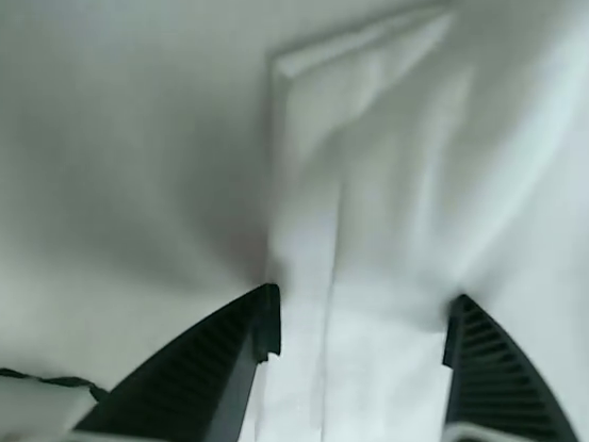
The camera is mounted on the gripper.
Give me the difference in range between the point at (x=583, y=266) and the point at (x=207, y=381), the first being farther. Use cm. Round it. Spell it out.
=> Two centimetres
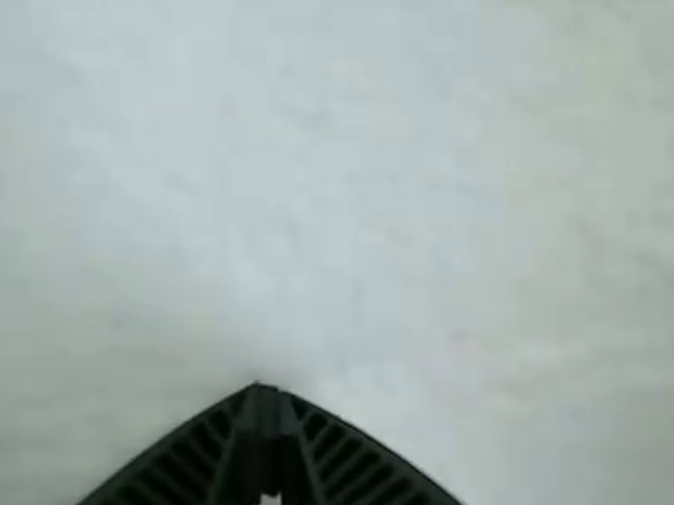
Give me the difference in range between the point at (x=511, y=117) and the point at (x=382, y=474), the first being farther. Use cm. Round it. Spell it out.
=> Three centimetres
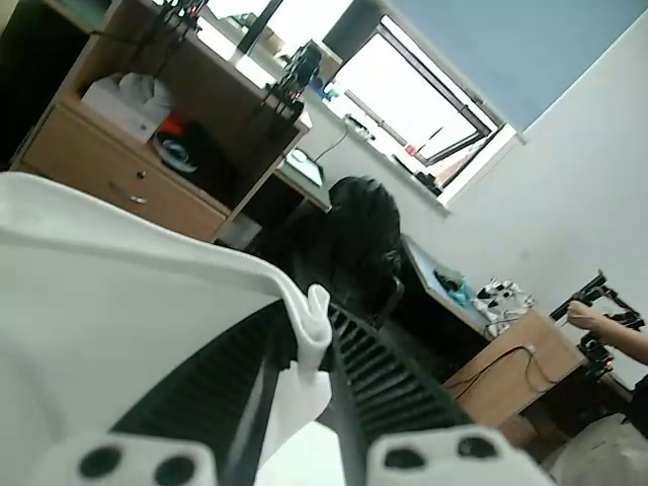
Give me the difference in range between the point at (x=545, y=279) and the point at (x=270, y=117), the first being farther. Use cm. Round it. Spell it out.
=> Eighty-five centimetres
